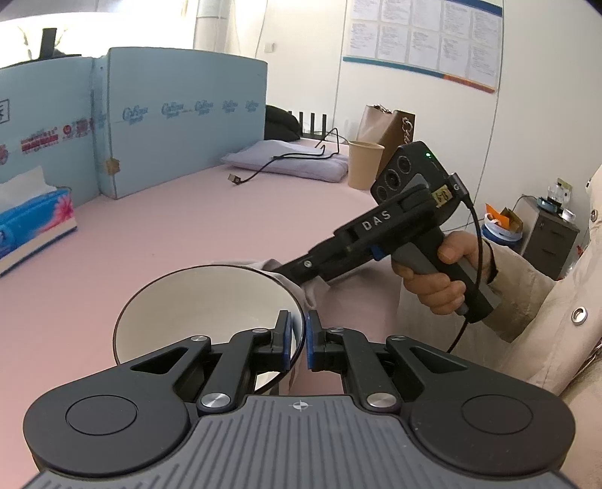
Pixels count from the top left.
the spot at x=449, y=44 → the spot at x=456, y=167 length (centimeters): 96.2
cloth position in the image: x=316, y=292
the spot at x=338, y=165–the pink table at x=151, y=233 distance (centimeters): 42.1
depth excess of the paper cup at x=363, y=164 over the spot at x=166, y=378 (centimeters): 47.7
